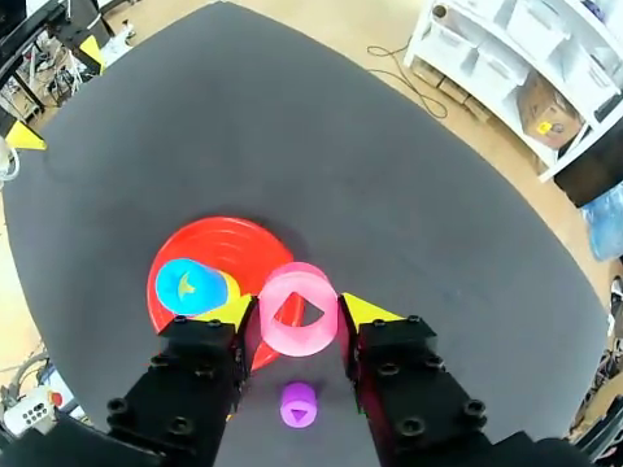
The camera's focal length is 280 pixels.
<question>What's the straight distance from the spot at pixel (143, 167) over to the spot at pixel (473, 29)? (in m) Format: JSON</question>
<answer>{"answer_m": 1.611}</answer>
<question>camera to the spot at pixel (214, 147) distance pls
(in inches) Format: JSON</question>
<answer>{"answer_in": 13.0}</answer>
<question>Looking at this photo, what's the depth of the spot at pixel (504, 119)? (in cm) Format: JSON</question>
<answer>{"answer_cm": 110.4}</answer>
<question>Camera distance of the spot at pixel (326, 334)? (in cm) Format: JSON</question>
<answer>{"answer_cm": 10.4}</answer>
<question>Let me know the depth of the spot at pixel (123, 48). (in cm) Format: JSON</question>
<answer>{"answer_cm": 123.0}</answer>
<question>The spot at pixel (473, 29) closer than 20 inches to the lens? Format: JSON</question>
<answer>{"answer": false}</answer>
